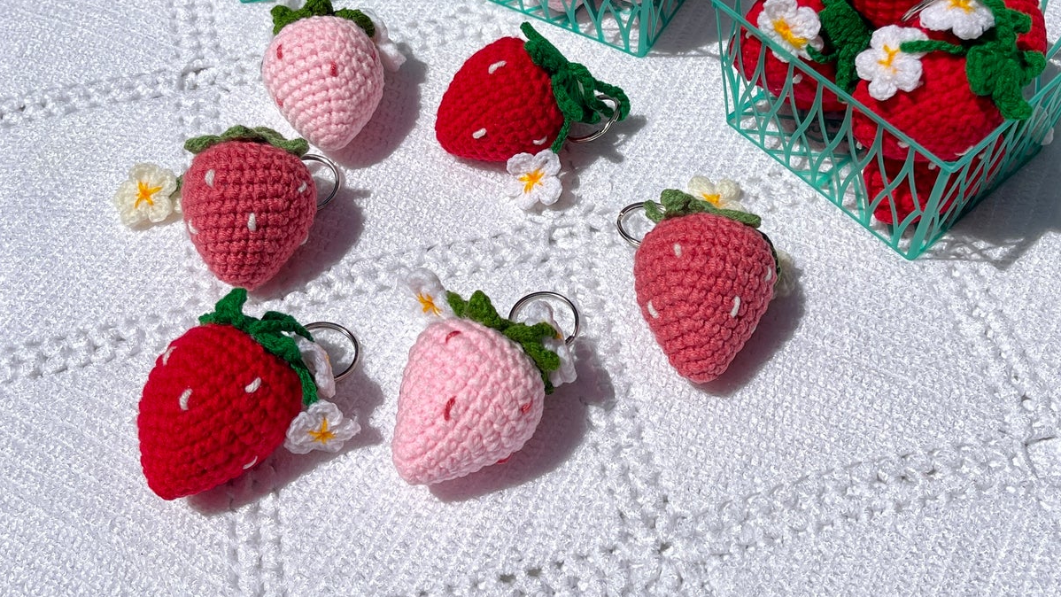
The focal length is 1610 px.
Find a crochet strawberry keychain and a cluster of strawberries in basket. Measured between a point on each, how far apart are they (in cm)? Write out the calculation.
Crochet strawberry keychain: pixel (238, 399), depth ~ 42.6 cm
Cluster of strawberries in basket: pixel (904, 3), depth ~ 45.4 cm
Gap across the image ~ 21.1 cm
Depth gap = 45.4 - 42.6 = 2.8 cm
Straight-line distance = sqrt(gap across the image**2 + depth gap**2) = sqrt(21.1**2 + 2.8**2) = 21.3 cm
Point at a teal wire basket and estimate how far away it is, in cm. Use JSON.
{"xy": [883, 151], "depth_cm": 46.7}
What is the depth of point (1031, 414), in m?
0.44
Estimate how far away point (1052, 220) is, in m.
0.49
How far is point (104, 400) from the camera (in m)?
0.46
